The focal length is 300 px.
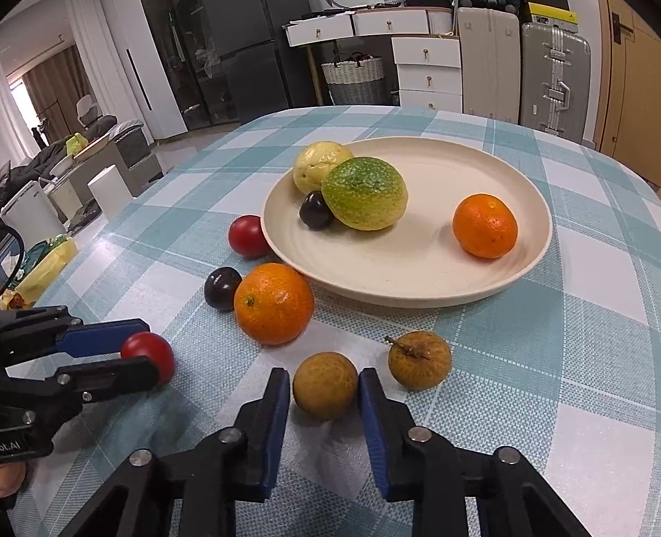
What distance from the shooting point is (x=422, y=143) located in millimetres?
253

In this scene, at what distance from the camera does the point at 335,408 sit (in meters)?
0.106

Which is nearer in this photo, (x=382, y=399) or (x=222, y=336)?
(x=382, y=399)

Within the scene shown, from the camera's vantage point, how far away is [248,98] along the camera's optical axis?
183.0 cm

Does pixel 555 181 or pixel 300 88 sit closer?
pixel 555 181

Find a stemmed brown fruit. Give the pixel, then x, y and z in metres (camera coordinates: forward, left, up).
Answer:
(418, 359), at (0.109, -0.035, -0.035)

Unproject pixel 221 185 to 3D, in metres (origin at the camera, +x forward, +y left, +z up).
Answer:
(0.316, 0.122, 0.097)

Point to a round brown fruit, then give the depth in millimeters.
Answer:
(326, 391), 105 millimeters

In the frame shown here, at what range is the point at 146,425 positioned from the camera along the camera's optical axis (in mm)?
125

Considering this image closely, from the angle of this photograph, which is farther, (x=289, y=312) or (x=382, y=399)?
(x=289, y=312)

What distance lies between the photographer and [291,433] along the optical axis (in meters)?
0.116

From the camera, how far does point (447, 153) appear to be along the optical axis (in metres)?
0.244

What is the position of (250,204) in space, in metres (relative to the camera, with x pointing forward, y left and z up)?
(0.266, 0.073, 0.060)

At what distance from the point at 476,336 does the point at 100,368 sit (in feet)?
0.601

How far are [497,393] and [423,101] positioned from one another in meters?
1.632

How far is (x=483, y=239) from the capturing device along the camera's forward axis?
0.153 metres

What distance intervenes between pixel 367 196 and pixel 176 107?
2981 millimetres

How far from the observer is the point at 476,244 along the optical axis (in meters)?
0.158

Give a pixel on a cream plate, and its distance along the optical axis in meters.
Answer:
[406, 296], 0.125 meters

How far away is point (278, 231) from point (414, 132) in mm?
252
